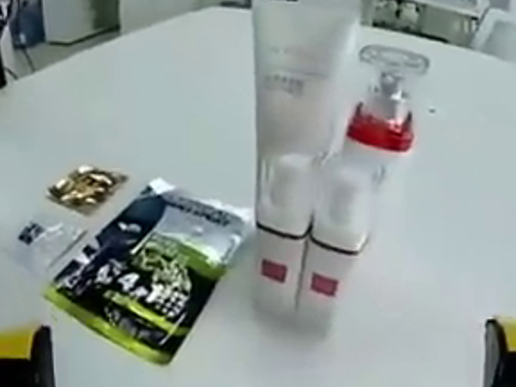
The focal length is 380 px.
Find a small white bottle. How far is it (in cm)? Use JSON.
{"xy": [285, 196], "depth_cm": 18.8}
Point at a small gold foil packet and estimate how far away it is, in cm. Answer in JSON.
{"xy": [83, 189], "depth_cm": 34.8}
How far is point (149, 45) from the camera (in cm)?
78.1
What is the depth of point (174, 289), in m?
0.25
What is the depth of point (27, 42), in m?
3.29
